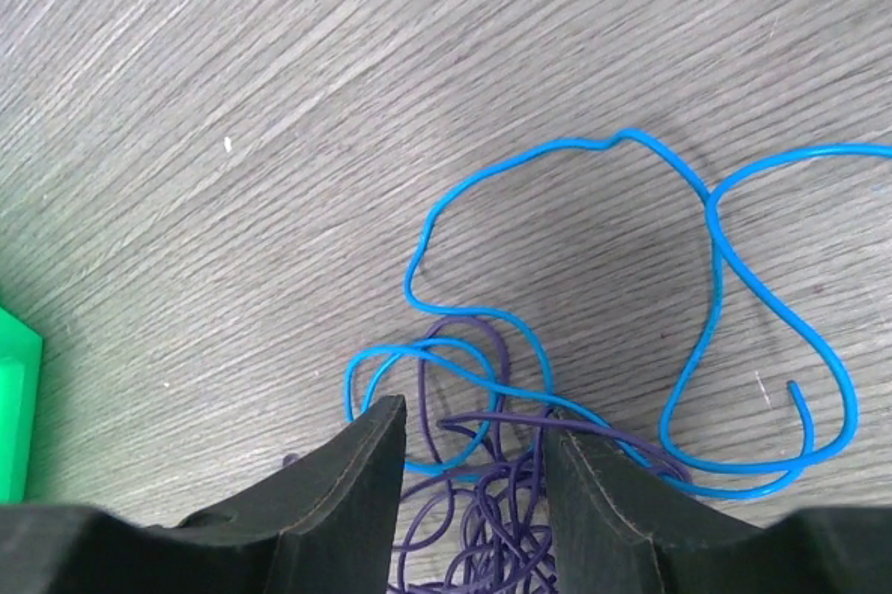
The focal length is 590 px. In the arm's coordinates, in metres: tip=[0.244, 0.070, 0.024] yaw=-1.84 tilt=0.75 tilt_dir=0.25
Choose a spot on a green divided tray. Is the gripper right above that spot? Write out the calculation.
Green divided tray: pixel (21, 346)
Going straight down, the gripper lands at: (489, 405)
Offset right in the picture ≈ -0.193 m
Offset up in the picture ≈ -0.001 m
Picture right, in the arm's axes = (cos(yaw), sin(yaw)) = (cos(-1.84), sin(-1.84)) = (-0.266, -0.964)
Picture up, in the arm's axes = (-sin(yaw), cos(yaw)) = (0.964, -0.266)
Move = offset right × picture right + offset up × picture up = -0.193 × (-0.266, -0.964) + (-0.001) × (0.964, -0.266) = (0.050, 0.186) m
Goal = tip + move = (0.244, 0.070) + (0.050, 0.186) = (0.294, 0.256) m
Length of the move = √(0.050² + 0.186²) = 0.193 m
Lined up (within 0.02 m)? 0.193 ≥ 0.02, so no
